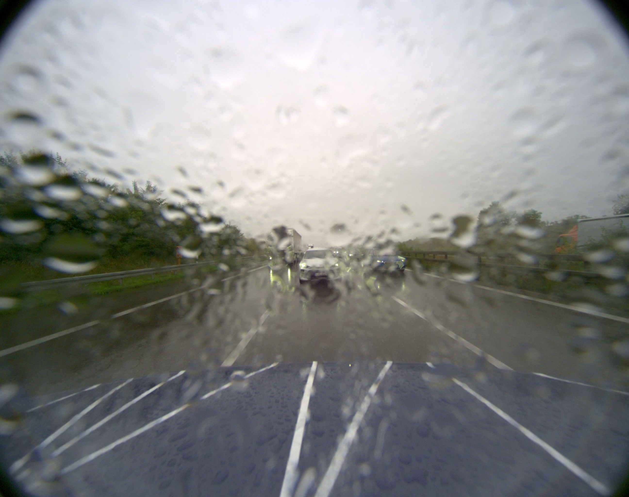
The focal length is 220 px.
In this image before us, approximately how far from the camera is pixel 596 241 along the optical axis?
582cm

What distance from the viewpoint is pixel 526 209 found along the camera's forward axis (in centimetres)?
6453

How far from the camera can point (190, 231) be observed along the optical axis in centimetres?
2219

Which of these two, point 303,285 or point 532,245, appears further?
point 532,245

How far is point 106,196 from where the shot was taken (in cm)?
1621

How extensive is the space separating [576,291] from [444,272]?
6.10 metres

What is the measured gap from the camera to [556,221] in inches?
1496

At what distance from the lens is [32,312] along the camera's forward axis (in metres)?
6.78

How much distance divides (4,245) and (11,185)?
283 cm

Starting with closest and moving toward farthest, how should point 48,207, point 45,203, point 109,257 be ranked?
point 48,207
point 45,203
point 109,257

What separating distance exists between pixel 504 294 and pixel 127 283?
55.4 ft

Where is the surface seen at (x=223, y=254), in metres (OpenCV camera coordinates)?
(-12.63, 0.53, 30.17)

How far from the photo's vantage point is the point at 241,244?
35.3m

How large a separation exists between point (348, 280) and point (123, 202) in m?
17.2

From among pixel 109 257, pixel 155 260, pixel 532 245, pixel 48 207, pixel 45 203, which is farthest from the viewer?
pixel 532 245

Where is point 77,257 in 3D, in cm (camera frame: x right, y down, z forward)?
(-1333, 38, 1235)

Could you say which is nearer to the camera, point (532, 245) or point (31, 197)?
point (31, 197)

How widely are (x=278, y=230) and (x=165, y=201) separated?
11.1 meters

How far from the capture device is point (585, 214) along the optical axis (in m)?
34.3

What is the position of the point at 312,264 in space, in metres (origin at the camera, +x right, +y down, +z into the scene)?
(-0.13, 0.60, 9.65)

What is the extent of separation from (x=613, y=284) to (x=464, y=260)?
7734 mm

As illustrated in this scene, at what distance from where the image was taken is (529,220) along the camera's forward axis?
62.8 meters
